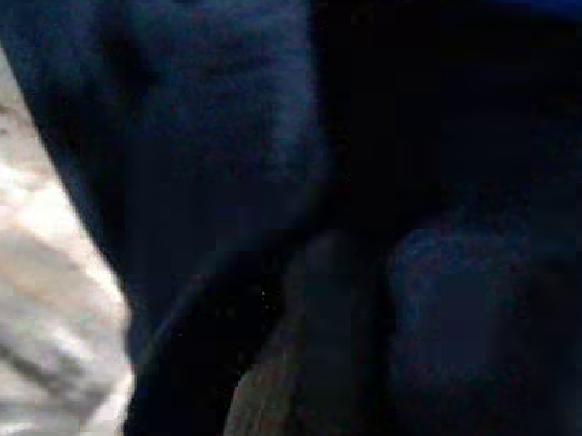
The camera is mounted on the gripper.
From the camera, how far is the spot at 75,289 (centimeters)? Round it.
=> 86 centimeters, roughly.
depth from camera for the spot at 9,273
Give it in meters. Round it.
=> Close to 0.84 meters.
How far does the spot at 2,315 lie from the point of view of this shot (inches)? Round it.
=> The camera is 32 inches from the spot at 2,315.
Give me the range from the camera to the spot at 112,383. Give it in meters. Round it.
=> That's 0.79 meters.
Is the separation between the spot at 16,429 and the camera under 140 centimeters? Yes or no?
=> yes
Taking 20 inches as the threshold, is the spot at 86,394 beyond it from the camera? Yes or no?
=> yes
